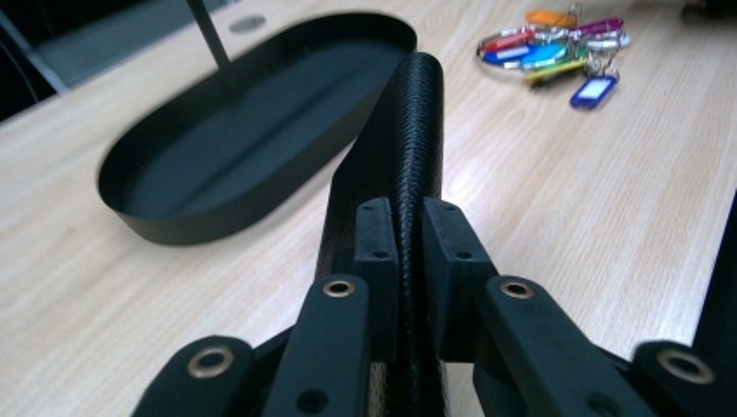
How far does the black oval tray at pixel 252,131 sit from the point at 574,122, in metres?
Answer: 0.257 m
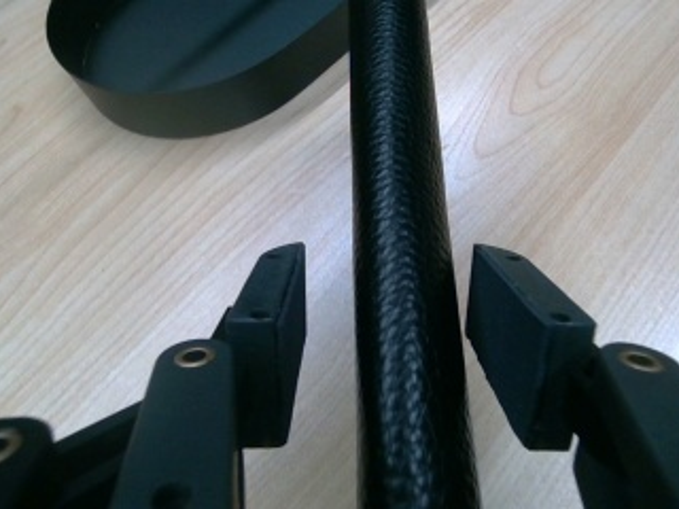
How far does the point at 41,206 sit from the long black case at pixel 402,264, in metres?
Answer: 0.209 m
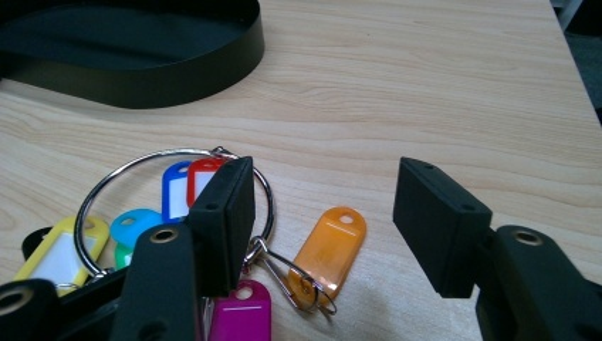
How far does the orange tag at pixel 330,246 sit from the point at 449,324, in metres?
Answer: 0.052 m
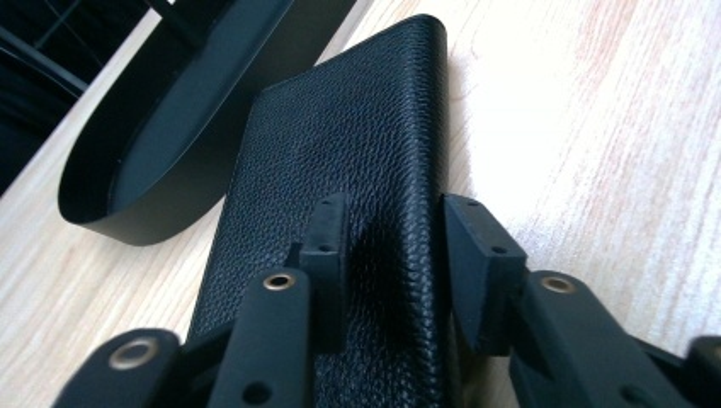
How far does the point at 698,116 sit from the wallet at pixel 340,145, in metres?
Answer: 0.101 m
